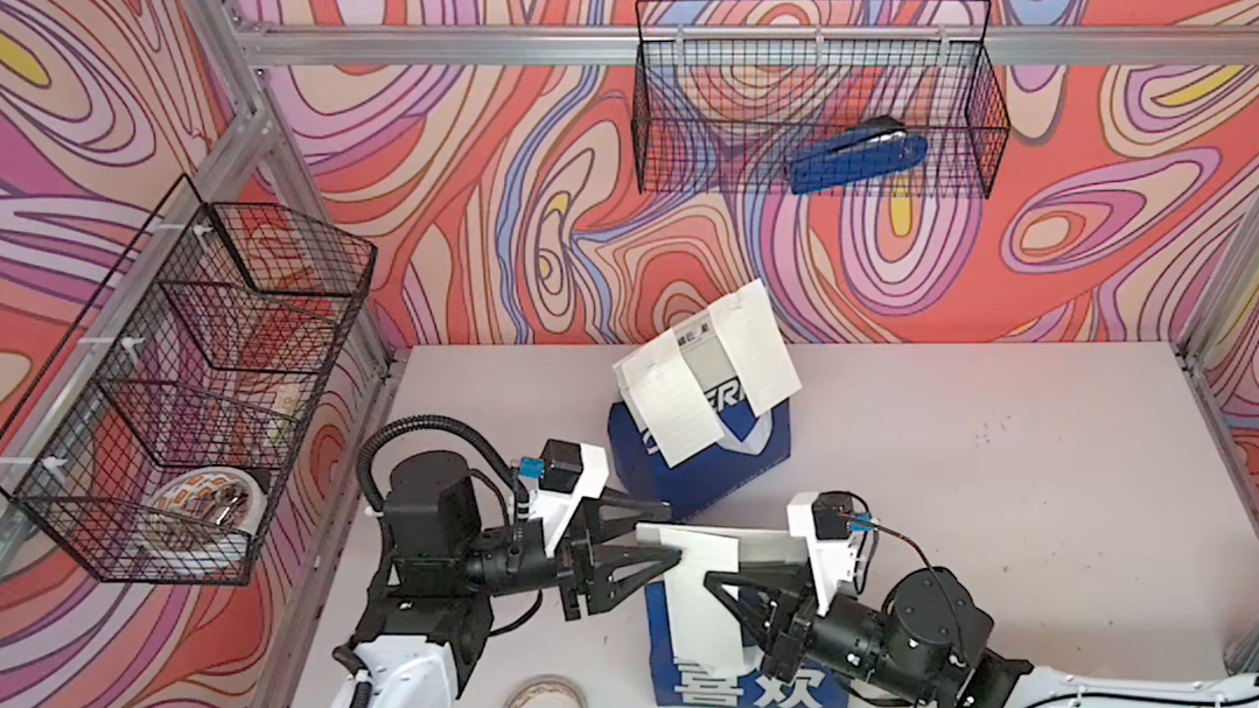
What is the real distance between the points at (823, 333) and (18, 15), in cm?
91.2
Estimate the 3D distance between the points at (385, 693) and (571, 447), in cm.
21.1
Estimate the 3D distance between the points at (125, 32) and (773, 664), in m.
0.799
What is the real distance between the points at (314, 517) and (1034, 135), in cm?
101.3
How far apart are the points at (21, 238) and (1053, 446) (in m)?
1.077
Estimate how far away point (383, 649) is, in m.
0.577
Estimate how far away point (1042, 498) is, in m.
1.062
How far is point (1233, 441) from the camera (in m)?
1.184
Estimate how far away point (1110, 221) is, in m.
1.108
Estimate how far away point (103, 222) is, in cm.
74.0
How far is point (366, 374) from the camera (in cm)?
124.8
